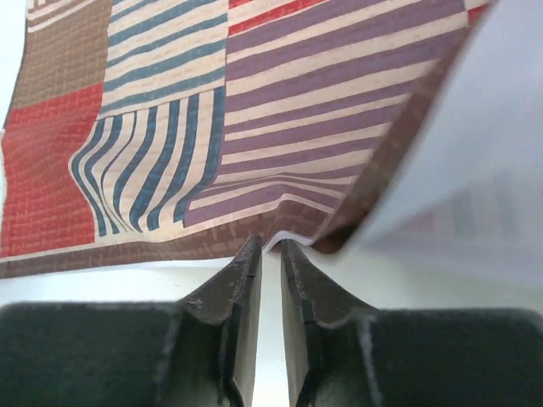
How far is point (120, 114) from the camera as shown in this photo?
0.313 m

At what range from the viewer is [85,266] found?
300 millimetres

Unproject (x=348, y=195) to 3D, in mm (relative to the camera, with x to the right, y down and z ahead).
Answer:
(43, -5, 193)

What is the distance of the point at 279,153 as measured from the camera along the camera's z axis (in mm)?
227

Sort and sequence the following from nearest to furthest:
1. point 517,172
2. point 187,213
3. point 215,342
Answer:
point 215,342, point 517,172, point 187,213

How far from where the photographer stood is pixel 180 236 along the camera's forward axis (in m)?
0.240

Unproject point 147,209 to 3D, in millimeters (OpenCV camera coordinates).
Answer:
(-103, 5, 269)

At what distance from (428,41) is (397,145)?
0.219ft

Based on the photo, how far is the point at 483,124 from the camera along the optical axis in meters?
0.169

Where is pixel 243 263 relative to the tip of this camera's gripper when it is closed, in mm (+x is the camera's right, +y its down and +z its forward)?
(-8, 2, -43)

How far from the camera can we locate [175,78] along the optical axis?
287 mm

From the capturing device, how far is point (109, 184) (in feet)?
0.995

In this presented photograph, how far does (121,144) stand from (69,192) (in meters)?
0.081

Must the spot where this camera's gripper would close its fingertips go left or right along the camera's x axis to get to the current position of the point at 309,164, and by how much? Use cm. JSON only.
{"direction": "right", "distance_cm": 2.5}

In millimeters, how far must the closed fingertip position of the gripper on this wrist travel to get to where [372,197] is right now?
71

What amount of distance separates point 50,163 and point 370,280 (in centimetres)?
34.7

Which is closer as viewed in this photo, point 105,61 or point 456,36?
point 456,36

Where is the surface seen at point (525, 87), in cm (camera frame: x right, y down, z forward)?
(12.7, -5.9, 16.6)

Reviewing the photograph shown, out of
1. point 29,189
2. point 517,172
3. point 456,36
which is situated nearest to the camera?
point 517,172

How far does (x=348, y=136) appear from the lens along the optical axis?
207 mm

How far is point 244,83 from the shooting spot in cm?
25.1

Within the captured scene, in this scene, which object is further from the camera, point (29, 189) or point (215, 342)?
point (29, 189)

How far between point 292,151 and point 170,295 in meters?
0.141

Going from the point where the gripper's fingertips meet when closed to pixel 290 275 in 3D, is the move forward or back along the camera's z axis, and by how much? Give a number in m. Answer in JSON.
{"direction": "back", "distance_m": 0.050}

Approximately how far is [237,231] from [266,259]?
0.088 ft

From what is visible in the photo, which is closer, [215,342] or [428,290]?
[215,342]

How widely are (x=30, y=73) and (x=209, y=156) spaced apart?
0.319 metres
